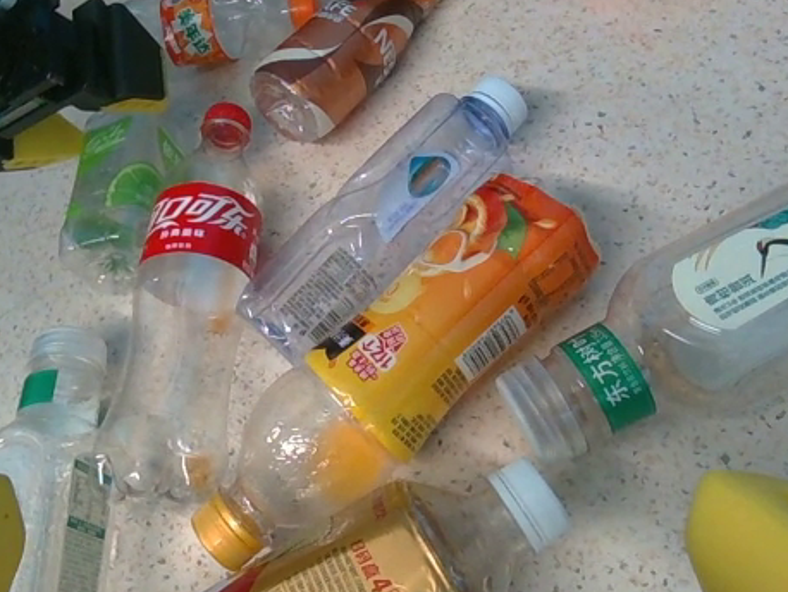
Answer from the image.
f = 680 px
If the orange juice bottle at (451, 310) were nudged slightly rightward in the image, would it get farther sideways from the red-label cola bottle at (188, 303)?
yes

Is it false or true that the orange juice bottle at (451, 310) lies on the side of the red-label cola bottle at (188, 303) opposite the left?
true

